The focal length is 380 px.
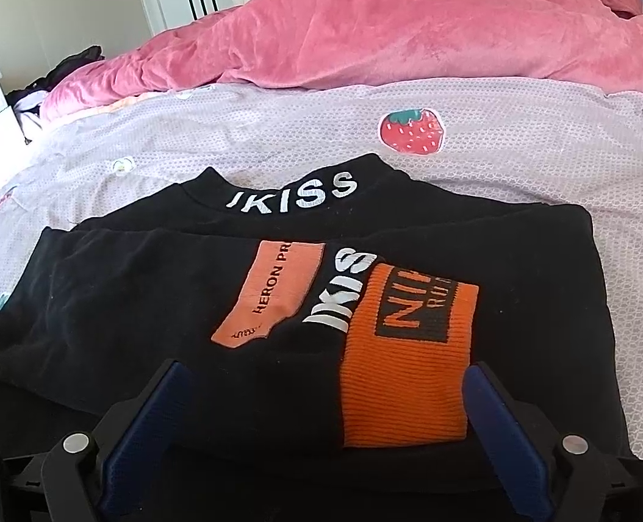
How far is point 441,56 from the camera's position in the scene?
360 millimetres

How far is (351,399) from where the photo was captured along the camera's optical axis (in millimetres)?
134

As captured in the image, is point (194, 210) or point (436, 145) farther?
point (436, 145)

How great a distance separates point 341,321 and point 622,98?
46.9cm

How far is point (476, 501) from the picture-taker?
0.103 meters

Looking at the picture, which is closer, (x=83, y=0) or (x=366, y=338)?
(x=366, y=338)

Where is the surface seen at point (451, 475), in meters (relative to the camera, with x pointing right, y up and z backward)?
(0.046, -0.077, -0.112)

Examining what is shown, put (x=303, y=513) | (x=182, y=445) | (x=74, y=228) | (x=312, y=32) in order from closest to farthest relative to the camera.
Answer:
1. (x=303, y=513)
2. (x=182, y=445)
3. (x=74, y=228)
4. (x=312, y=32)

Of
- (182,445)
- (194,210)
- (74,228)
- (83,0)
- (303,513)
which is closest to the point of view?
(303,513)

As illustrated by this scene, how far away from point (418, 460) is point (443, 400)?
2.5 cm

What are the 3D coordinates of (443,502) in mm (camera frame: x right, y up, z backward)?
(42, -85, -106)

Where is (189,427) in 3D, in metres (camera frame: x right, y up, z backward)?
(-0.055, -0.069, -0.138)

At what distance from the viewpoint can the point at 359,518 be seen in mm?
109

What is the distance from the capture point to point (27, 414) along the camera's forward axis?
151 millimetres

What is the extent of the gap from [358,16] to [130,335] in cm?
43.3

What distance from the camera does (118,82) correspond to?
66.5 cm

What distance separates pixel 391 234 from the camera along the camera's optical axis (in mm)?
209

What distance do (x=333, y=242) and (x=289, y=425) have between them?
0.373 feet

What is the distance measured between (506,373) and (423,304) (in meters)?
0.047

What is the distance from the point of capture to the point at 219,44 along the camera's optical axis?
537 mm

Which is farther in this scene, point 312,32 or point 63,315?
point 312,32

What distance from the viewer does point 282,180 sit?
0.289 metres

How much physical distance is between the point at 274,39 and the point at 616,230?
481 millimetres
